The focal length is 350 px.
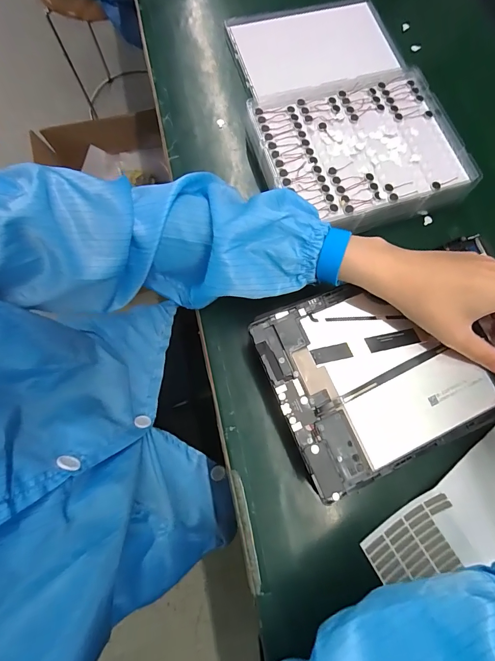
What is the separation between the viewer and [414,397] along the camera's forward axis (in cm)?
29.0

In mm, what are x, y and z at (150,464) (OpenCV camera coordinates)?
(-117, 160, 455)

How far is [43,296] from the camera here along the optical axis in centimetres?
30.0

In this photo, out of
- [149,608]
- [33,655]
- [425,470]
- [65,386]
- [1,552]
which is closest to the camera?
[33,655]

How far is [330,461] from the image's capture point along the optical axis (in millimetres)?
275

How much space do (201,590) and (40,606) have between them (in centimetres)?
82.3

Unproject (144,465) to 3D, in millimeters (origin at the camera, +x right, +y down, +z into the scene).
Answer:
(-123, 161, 453)

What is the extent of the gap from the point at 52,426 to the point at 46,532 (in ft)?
0.293

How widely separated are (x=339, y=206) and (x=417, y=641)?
33.4 centimetres

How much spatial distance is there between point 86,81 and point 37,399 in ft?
4.958

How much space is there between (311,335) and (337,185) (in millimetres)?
168

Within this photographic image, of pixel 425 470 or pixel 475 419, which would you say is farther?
pixel 425 470

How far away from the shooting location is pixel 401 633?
0.739 feet

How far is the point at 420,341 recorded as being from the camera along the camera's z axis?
0.298m

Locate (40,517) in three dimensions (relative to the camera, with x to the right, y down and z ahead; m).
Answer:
(-0.155, 0.139, 0.291)

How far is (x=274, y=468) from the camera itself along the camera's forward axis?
0.327 meters

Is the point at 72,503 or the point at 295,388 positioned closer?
the point at 295,388

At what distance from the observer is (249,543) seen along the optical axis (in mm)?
314

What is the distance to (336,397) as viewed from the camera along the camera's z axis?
0.286m

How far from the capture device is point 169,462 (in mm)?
465

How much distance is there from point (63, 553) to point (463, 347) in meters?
0.346

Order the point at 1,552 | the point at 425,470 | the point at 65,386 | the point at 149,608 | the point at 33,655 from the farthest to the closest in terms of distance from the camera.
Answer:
the point at 149,608
the point at 65,386
the point at 425,470
the point at 1,552
the point at 33,655

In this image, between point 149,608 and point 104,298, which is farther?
point 149,608
